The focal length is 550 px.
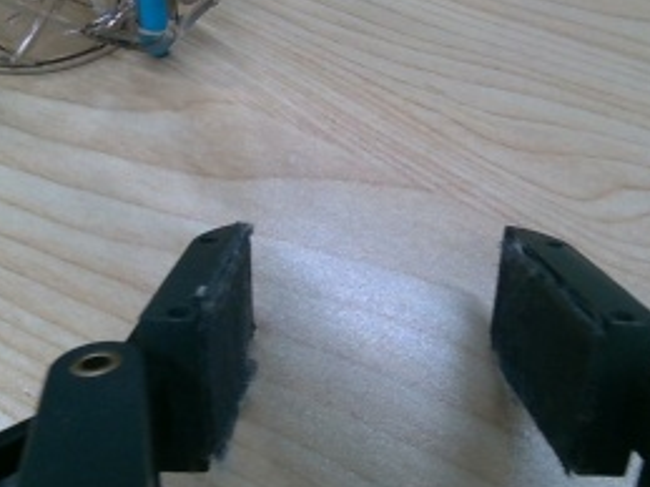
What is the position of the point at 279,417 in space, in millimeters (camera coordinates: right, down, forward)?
(-8, 32, 100)

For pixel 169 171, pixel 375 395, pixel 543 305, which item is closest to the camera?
pixel 543 305

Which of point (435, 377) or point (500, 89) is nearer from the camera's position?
point (435, 377)

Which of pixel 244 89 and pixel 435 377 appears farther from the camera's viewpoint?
pixel 244 89

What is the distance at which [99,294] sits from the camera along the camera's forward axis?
0.369ft

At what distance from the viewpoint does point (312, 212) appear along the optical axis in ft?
0.403

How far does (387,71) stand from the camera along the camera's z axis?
0.477 feet

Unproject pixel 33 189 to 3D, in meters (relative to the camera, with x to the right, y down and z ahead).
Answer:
(-0.067, -0.012, 0.126)

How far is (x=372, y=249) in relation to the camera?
4.64 inches

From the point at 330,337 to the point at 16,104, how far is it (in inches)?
4.01

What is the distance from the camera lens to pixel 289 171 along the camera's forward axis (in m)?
0.129

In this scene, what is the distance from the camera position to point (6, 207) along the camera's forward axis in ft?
0.405

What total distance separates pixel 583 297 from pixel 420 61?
3.74 inches

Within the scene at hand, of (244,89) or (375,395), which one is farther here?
(244,89)

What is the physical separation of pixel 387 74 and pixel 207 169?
0.055 metres

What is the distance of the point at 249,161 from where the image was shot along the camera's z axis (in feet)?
0.427

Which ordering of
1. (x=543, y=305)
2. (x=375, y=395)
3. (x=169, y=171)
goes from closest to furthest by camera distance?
(x=543, y=305) < (x=375, y=395) < (x=169, y=171)

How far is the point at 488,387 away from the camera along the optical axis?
0.336 ft

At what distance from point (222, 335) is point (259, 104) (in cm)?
8.0

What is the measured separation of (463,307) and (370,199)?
32 millimetres

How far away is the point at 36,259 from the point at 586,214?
0.397ft

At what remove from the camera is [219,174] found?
12.8 centimetres

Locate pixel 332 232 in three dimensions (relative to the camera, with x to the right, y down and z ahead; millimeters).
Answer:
(2, -2, 120)
